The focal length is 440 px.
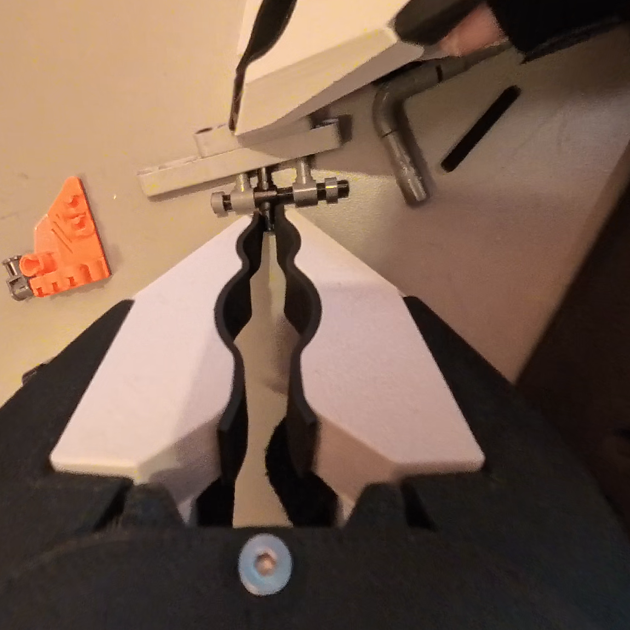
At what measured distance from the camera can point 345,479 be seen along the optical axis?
0.074 meters

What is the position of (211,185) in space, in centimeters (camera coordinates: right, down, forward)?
(-3.8, -4.7, 14.9)

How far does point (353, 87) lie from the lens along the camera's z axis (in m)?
0.101

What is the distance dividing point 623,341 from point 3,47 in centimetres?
22.8

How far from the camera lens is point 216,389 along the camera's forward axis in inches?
2.96

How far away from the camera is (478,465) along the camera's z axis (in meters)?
0.070

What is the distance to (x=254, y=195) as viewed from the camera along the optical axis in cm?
14.4

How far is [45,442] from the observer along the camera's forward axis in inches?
2.56

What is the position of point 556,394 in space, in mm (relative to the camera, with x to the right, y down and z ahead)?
(72, 22, 149)

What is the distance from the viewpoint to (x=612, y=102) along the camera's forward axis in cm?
14.2

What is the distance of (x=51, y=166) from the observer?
14.8cm

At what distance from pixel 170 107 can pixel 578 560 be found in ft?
0.509

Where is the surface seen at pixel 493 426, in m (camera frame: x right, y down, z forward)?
(0.027, 0.016, 0.075)

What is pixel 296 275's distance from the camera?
101 millimetres
